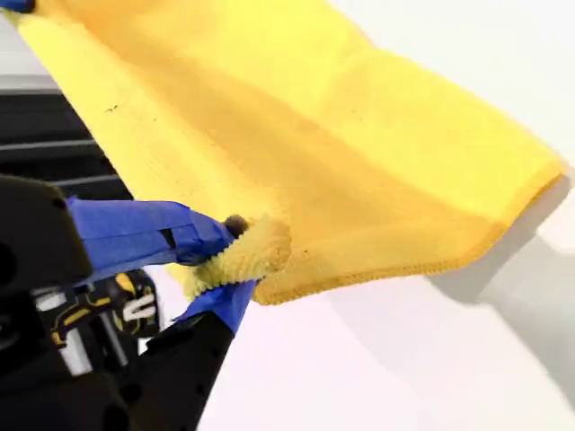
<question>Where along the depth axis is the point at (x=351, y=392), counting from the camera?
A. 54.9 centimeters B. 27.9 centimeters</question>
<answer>B</answer>
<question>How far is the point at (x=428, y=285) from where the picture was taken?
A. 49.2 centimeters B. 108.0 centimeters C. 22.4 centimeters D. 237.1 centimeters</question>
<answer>C</answer>
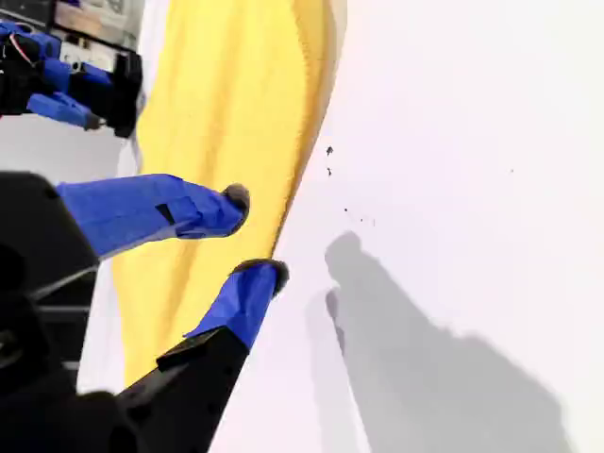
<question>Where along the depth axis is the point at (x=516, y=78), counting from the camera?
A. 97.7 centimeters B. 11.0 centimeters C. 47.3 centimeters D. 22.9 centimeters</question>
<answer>B</answer>
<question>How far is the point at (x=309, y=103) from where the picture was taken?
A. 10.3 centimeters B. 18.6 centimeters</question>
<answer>B</answer>
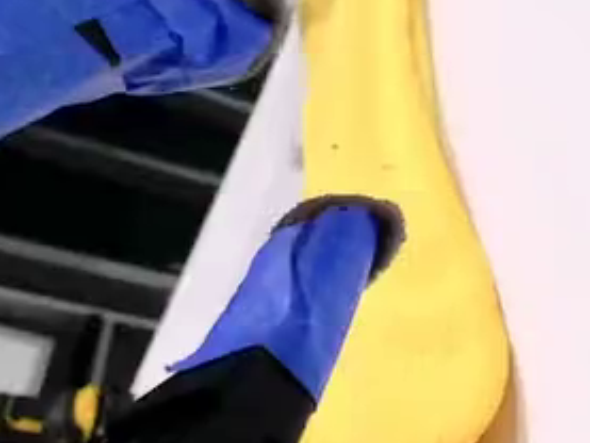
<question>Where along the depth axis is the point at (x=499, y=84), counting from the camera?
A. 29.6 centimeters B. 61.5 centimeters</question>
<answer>A</answer>
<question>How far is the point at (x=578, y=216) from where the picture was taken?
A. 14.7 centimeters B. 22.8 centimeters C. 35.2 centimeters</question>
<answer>B</answer>
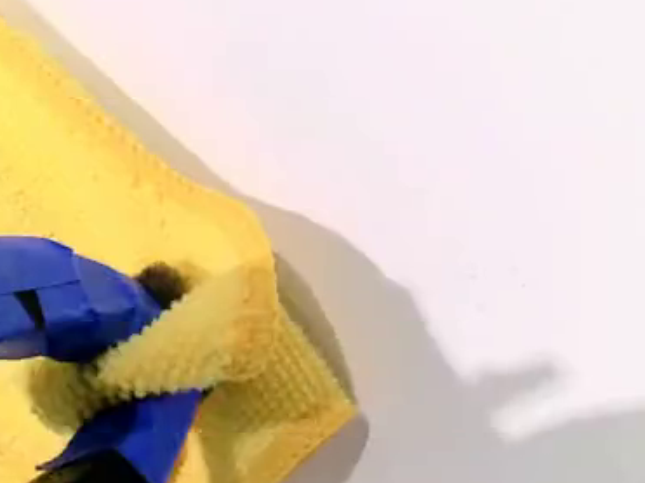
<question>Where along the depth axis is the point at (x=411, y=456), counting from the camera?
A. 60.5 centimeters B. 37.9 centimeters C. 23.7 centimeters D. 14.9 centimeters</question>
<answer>D</answer>
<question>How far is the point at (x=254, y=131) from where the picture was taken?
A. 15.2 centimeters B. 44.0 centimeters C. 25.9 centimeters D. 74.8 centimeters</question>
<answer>A</answer>
